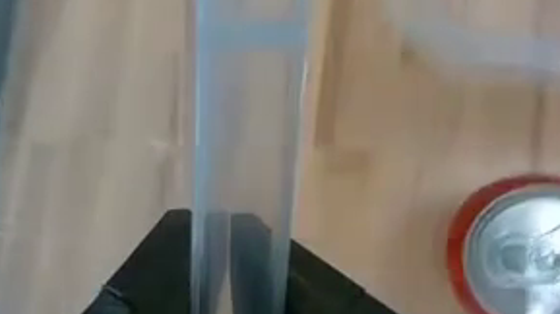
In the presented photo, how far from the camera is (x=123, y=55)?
0.417 metres

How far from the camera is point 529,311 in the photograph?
0.800 feet

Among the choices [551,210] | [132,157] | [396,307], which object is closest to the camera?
[551,210]

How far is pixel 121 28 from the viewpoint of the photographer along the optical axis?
16.51 inches

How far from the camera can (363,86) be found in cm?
38.5

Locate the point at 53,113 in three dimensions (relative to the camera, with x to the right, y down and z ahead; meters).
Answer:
(-0.160, -0.031, 0.424)

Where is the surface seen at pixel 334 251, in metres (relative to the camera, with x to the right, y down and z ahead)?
(0.029, 0.054, 0.380)

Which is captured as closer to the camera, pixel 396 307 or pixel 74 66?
pixel 396 307

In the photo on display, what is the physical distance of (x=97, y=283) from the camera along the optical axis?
0.407 metres

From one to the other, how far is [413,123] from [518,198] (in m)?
0.134

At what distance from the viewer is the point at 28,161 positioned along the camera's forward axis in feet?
1.392

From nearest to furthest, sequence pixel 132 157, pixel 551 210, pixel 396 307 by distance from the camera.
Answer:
pixel 551 210 < pixel 396 307 < pixel 132 157

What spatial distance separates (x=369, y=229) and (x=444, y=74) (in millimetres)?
98

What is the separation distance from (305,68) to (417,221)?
11.1cm

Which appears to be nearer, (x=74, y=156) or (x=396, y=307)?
(x=396, y=307)

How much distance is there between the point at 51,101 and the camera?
1.393 ft

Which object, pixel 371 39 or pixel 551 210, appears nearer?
pixel 551 210

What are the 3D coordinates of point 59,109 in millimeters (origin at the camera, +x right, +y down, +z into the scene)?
(-156, -33, 423)

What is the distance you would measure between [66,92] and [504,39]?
27.7 centimetres

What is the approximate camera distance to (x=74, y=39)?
426 millimetres

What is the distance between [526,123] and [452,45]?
0.188 feet

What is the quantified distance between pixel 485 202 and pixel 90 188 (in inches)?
10.19

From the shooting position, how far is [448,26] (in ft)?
1.246
